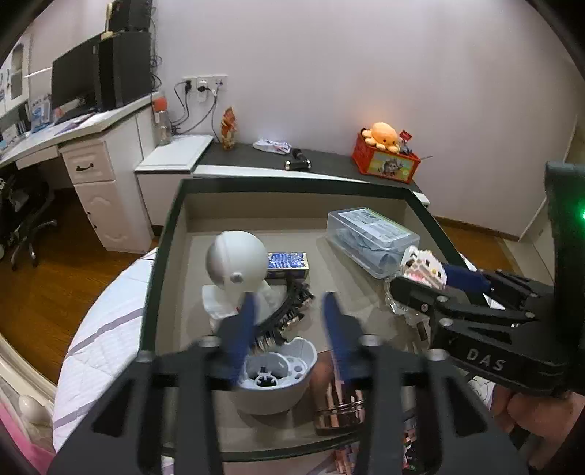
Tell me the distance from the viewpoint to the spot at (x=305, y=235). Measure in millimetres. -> 254 mm
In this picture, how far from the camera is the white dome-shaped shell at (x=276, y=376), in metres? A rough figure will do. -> 0.11 m
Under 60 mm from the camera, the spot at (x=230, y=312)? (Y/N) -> N
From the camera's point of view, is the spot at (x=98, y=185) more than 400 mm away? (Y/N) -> Y
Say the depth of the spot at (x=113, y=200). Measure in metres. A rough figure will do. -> 0.76 m
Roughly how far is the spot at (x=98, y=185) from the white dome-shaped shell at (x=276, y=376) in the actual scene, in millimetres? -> 1042 mm
